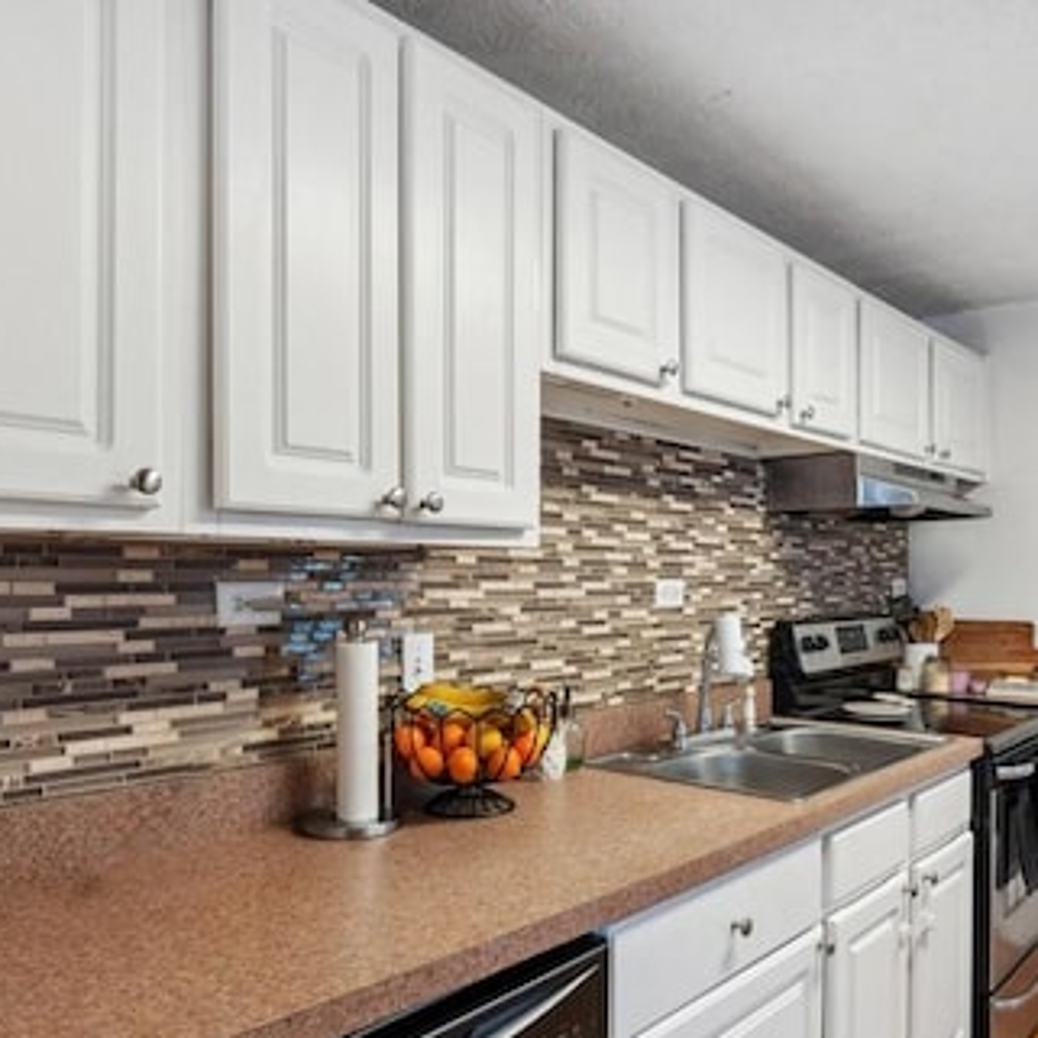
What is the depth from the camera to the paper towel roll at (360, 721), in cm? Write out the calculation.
Edges: (358, 637), (357, 827)
True span across the line of sight ~ 29.2 cm
Apparent span = sqrt((358 - 357)**2 + (827 - 637)**2) = 190 px
Focal length ~ 950 px
Distance = focal length * true span / apparent span = 950 * 29.2 / 190 = 146.0 cm
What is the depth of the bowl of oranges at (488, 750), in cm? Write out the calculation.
Edges: (389, 733), (557, 733)
True span across the line of sight ~ 27.5 cm
Apparent span = 557 - 389 = 168 px
Distance = focal length * true span / apparent span = 950 * 27.5 / 168 = 155.5 cm
